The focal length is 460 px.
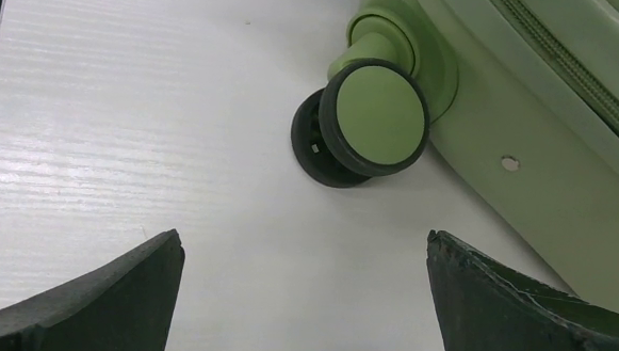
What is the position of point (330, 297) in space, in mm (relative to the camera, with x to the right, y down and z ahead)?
(10, 60, 227)

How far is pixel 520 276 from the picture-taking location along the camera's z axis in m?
0.102

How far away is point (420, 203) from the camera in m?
0.263

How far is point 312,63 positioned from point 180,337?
0.541ft

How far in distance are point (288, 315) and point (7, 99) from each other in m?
0.162

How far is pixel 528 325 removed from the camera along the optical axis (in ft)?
0.263

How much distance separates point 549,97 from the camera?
176mm

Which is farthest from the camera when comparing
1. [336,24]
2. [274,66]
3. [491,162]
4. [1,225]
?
[336,24]

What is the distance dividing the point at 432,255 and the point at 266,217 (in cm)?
10.6

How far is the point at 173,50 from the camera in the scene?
244mm

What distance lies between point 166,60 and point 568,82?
0.186 meters

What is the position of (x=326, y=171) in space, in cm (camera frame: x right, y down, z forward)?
(0.9, -0.2, 23.6)

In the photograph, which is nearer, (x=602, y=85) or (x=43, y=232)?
(x=602, y=85)

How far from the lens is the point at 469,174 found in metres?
0.248

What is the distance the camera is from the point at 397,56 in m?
0.227

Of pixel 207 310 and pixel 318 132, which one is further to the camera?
pixel 318 132

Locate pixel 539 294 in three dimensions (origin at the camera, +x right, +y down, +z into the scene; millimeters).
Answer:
(46, 24, 91)

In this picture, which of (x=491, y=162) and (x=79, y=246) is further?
(x=491, y=162)

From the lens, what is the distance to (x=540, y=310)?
0.268ft

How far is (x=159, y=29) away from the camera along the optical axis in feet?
0.806

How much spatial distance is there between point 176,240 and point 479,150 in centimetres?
15.6

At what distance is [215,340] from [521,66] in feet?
0.556

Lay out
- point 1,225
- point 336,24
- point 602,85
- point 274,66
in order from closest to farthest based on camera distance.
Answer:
point 602,85 < point 1,225 < point 274,66 < point 336,24
